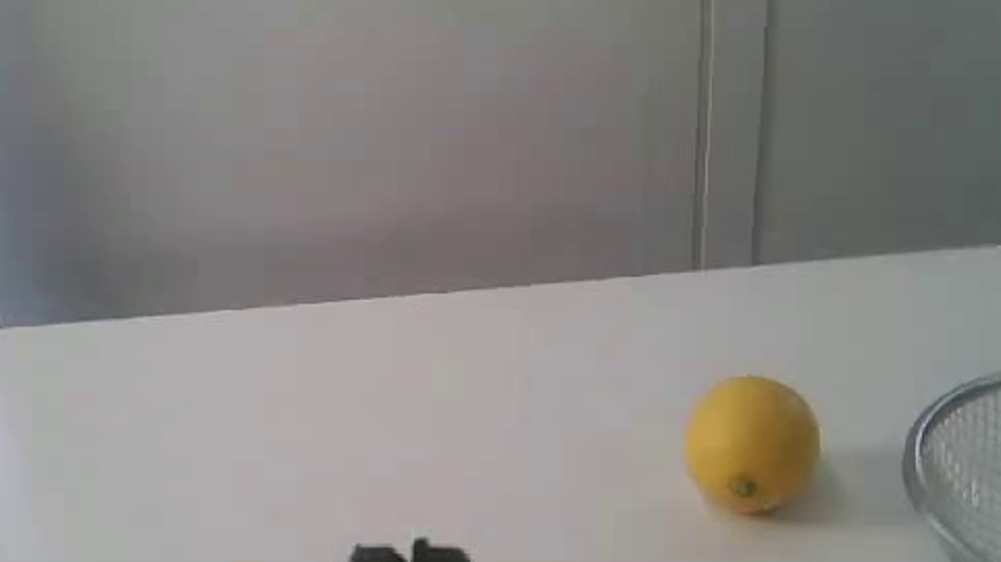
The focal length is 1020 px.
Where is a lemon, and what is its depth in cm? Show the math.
Position in the image: (752, 436)
Edges: (752, 377), (752, 513)
Size in the image = 513 − 377 = 136 px
True size ≈ 6.0 cm
Distance = focal length × true size ÷ size in the image = 1020 × 6.0 ÷ 136 = 45.0 cm
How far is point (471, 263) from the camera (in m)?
1.047
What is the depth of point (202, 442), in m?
0.576
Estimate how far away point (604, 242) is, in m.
1.029
